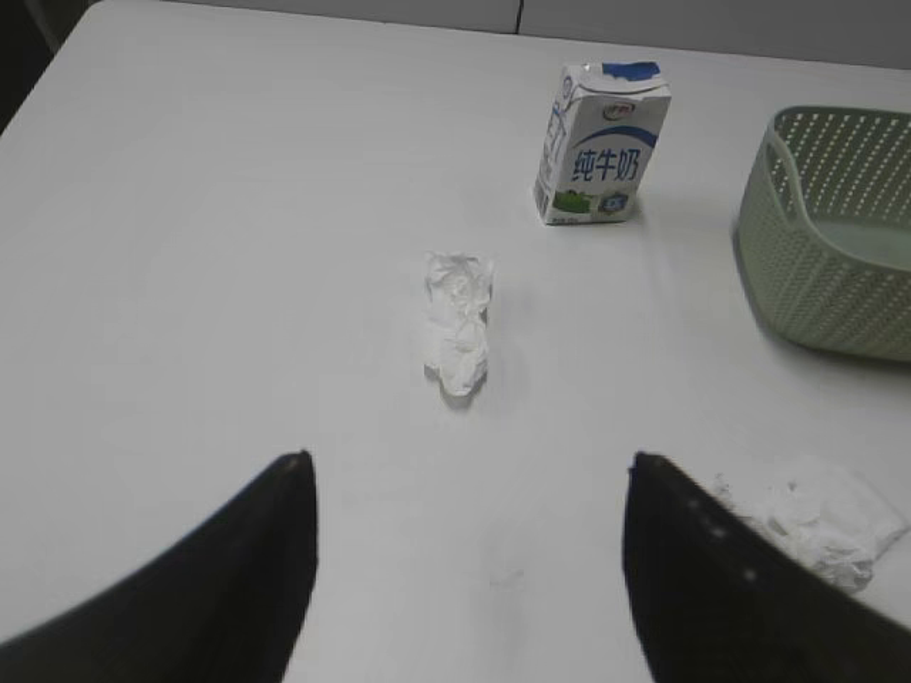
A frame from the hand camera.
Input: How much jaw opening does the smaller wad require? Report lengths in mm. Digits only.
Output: 37
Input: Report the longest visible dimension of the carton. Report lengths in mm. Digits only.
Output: 109
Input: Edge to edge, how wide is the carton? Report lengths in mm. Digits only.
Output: 72
